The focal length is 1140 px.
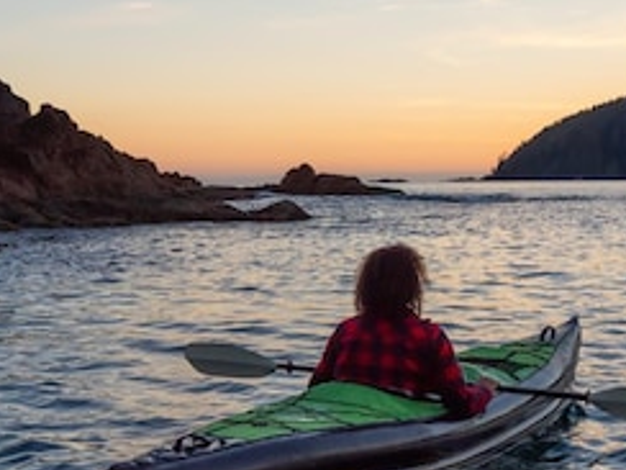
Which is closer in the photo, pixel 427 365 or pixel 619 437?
pixel 427 365

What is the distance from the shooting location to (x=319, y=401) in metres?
9.17

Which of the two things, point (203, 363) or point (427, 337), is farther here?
point (203, 363)

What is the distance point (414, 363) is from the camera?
9587 millimetres

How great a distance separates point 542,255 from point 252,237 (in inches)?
538

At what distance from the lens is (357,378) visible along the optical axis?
31.2ft

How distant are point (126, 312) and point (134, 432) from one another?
34.3 ft

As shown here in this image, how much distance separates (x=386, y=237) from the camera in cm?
5019

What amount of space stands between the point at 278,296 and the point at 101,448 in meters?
14.7

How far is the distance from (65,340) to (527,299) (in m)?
11.0

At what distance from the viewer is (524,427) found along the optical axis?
11343 millimetres

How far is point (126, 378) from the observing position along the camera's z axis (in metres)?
14.5

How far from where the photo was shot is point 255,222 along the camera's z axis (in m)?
61.4

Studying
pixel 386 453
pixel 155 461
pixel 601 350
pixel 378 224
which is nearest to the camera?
pixel 155 461

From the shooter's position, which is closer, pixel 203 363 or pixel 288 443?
pixel 288 443

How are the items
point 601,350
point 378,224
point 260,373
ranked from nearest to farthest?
point 260,373 < point 601,350 < point 378,224

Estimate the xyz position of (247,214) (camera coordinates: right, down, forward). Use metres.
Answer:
(-3.62, -1.12, 62.45)

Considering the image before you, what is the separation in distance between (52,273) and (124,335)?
1167 cm

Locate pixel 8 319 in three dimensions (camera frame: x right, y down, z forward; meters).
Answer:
(-5.47, 1.53, 20.10)

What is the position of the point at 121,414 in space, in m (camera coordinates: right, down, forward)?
(-2.08, 1.96, 12.28)

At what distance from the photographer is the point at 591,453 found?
11.3 m

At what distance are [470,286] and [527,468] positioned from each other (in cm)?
1782

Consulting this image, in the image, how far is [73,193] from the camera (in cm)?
6152
